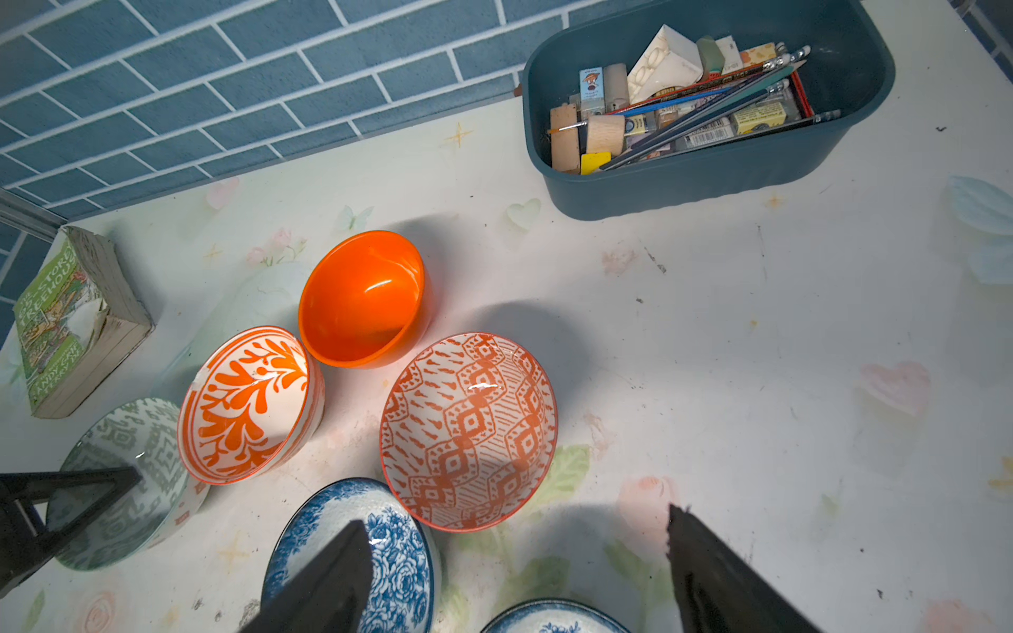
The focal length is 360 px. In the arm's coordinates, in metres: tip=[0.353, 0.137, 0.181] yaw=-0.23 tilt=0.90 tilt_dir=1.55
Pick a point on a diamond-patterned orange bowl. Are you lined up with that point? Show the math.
Diamond-patterned orange bowl: at (469, 423)
Spot straight below the gripper: (574, 507)
Gap right in the picture ≈ -0.075 m
Gap up in the picture ≈ 0.054 m
Picture right, in the arm's axes = (cos(yaw), sin(yaw)) = (cos(-0.23), sin(-0.23)) = (0.974, -0.228)
Picture up, in the arm's axes = (-sin(yaw), cos(yaw)) = (0.228, 0.974)
Move = gap right · picture right + gap up · picture up = -0.075 · (0.974, -0.228) + 0.054 · (0.228, 0.974) = (-0.061, 0.070) m
Goal = tip + move = (0.353, 0.137) + (-0.061, 0.070) = (0.292, 0.207) m
Distance to move = √((-0.061)² + 0.070²) = 0.093 m
Lined up (within 0.02 m)? 0.093 ≥ 0.02, so no
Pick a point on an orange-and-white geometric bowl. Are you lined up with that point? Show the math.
Orange-and-white geometric bowl: at (251, 414)
Spot straight below the gripper: (574, 507)
Gap right in the picture ≈ -0.268 m
Gap up in the picture ≈ 0.065 m
Picture right, in the arm's axes = (cos(yaw), sin(yaw)) = (cos(-0.23), sin(-0.23)) = (0.974, -0.228)
Picture up, in the arm's axes = (-sin(yaw), cos(yaw)) = (0.228, 0.974)
Move = gap right · picture right + gap up · picture up = -0.268 · (0.974, -0.228) + 0.065 · (0.228, 0.974) = (-0.246, 0.124) m
Goal = tip + move = (0.353, 0.137) + (-0.246, 0.124) = (0.107, 0.261) m
Distance to move = √((-0.246)² + 0.124²) = 0.275 m
Lined up (within 0.02 m)? 0.275 ≥ 0.02, so no
